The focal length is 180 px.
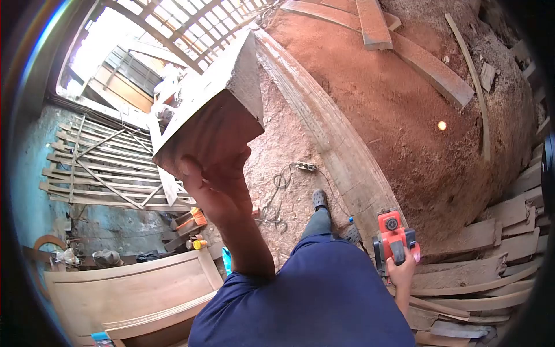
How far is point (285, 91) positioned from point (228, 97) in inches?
32.19

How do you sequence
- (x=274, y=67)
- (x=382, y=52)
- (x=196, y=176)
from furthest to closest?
(x=274, y=67) → (x=382, y=52) → (x=196, y=176)

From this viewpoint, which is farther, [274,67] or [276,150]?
[276,150]

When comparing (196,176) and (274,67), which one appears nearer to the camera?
(196,176)

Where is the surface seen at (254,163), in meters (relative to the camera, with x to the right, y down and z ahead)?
(-0.296, -0.098, 1.767)

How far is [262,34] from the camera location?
3.585 feet

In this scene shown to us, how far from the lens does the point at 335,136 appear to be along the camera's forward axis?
2.265 ft

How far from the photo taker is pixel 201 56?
181.6cm

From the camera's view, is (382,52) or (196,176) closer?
(196,176)

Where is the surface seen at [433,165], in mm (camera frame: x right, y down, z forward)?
(708, -38, 619)

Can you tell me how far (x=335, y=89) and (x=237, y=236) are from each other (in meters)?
0.890

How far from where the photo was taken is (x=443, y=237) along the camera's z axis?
0.734m

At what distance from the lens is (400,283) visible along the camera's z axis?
331mm

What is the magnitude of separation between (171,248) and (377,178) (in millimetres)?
2102

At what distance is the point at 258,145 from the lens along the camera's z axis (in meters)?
1.782

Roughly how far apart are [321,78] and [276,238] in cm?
136.5

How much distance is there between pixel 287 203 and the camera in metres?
1.592

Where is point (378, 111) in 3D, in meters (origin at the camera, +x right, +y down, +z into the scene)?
(0.442, -0.289, 0.709)

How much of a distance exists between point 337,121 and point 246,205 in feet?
1.936

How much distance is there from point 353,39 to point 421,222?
1.102 m

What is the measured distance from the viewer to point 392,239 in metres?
0.444

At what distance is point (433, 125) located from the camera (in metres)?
0.555

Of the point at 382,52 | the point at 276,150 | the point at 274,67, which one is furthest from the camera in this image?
the point at 276,150
